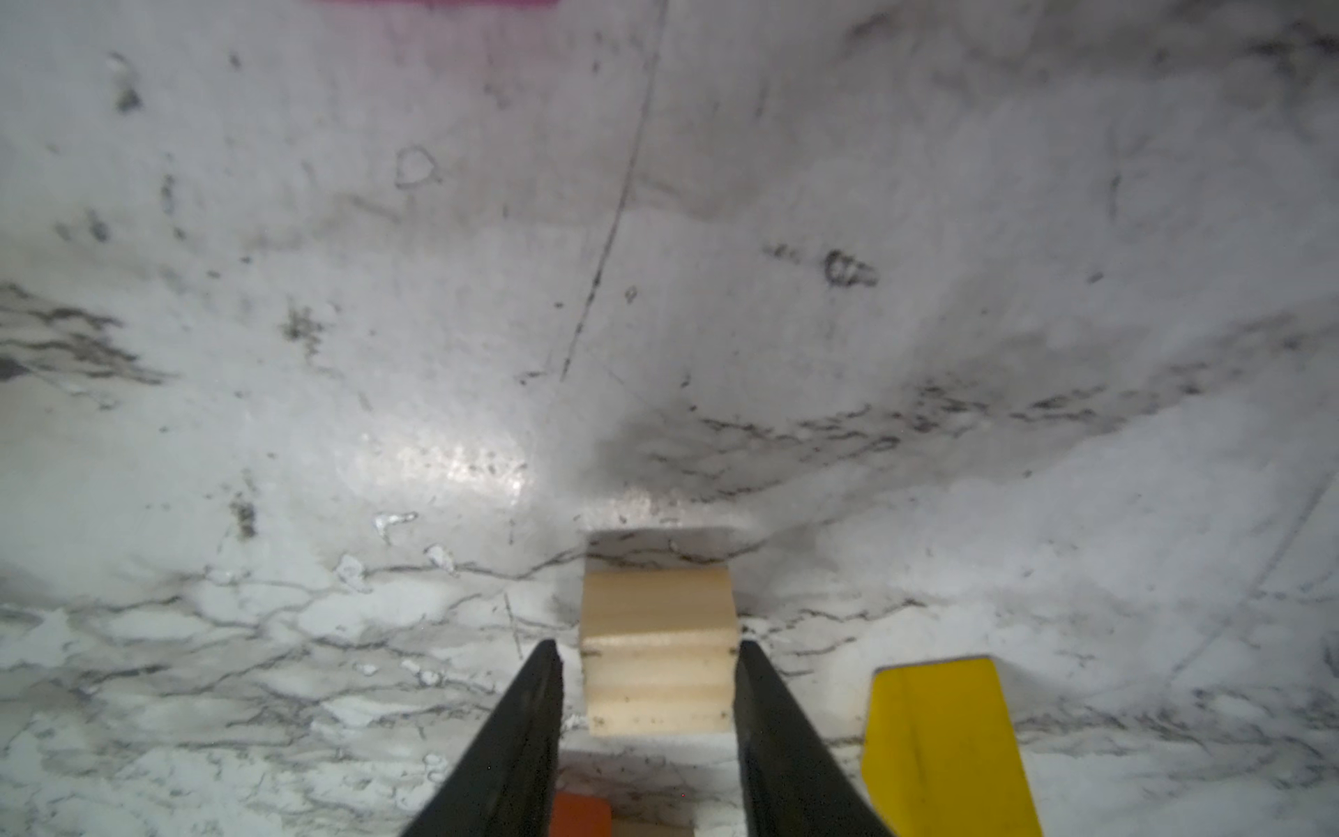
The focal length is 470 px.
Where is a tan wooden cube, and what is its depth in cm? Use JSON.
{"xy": [655, 688], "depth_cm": 8.9}
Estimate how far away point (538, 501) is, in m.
0.09
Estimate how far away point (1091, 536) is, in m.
0.10
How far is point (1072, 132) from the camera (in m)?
0.07
